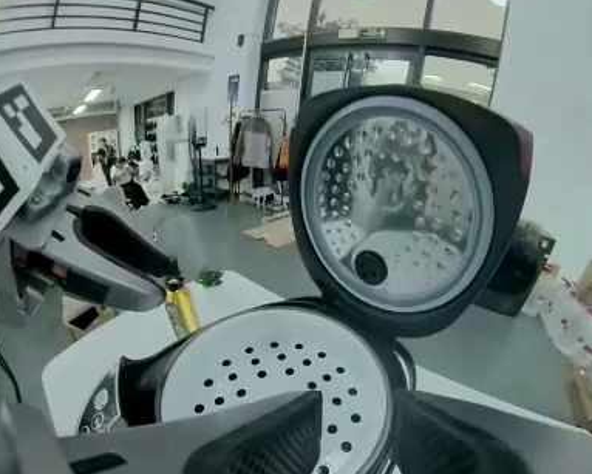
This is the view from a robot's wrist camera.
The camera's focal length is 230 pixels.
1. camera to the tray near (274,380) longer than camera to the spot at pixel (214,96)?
Nope.
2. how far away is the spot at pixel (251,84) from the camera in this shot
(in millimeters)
3704 mm.
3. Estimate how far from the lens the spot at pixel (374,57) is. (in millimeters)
2612 mm.
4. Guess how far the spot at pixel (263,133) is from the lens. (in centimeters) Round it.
358 cm.
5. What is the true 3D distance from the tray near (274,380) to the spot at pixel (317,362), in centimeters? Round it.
6 cm.
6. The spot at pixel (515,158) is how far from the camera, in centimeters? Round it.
12 cm.
